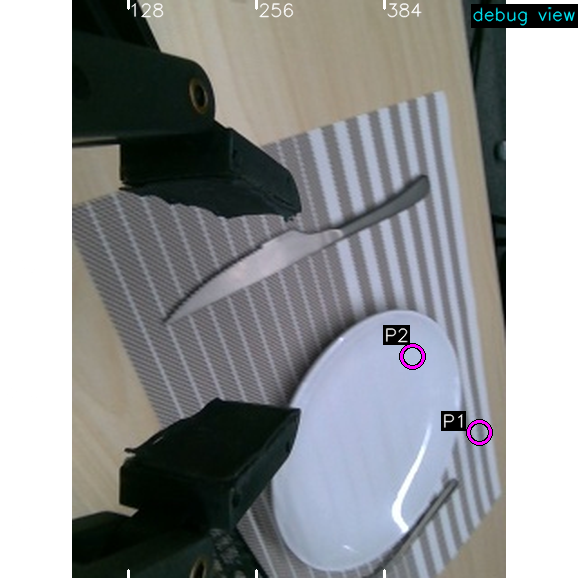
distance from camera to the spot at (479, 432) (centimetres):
42
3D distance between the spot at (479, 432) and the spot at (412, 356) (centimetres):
17
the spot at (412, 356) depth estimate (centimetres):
33
